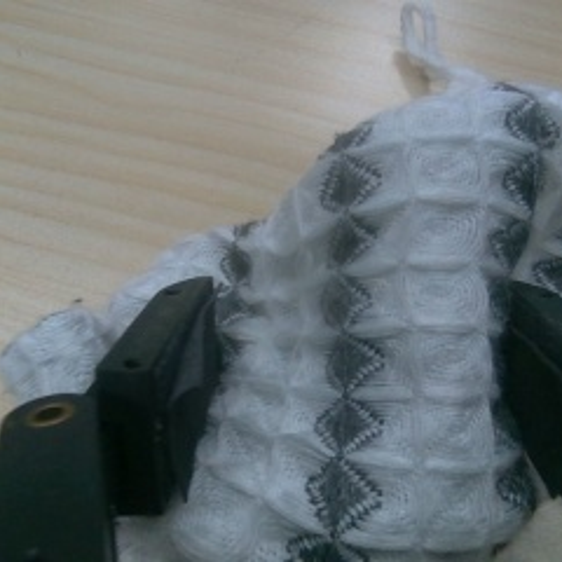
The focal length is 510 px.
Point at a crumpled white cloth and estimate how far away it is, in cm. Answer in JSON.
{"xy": [420, 317], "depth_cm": 7.3}
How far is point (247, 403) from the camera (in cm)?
8.3
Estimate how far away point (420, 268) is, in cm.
7.4
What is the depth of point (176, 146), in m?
0.151
